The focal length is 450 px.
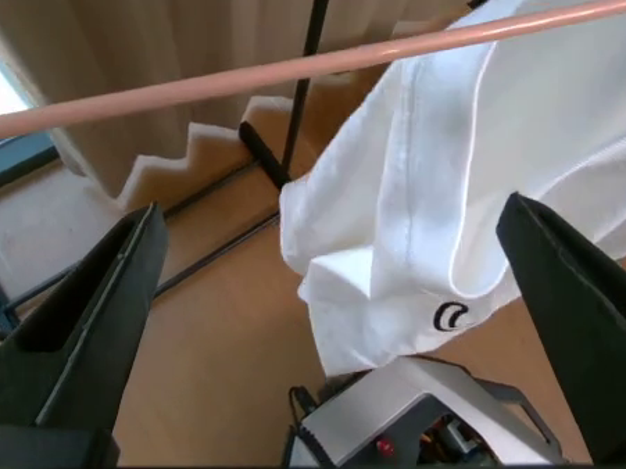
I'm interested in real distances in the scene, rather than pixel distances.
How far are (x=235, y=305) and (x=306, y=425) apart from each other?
405mm

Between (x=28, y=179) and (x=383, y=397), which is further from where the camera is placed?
(x=28, y=179)

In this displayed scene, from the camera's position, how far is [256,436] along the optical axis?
1.062 metres

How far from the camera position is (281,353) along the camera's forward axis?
113.3cm

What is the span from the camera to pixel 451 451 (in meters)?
0.979

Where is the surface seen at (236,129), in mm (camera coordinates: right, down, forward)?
(-222, -304, 1311)

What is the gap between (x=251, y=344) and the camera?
1.130 meters

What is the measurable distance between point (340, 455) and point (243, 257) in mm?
558

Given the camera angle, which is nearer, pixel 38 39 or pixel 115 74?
pixel 38 39

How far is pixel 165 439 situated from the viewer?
3.375ft

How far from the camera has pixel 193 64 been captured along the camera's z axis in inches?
40.01

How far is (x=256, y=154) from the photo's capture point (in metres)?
1.298

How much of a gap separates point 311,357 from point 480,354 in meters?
0.454

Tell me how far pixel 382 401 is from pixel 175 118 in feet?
2.571

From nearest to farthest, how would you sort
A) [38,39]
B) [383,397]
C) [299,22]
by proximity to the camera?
[38,39] → [383,397] → [299,22]

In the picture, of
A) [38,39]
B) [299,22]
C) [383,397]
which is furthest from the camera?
[299,22]

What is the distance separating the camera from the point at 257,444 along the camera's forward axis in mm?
1055

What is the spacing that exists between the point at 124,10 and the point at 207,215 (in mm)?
575

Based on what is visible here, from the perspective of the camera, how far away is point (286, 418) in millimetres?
1085

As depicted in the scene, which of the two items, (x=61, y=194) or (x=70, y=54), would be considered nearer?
(x=70, y=54)

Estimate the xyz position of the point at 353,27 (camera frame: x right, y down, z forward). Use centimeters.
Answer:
(10.8, -56.4, 123.6)

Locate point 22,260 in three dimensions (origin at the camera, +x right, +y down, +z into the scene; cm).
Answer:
(-73.0, 6.5, 112.1)

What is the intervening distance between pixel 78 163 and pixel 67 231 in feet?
0.812
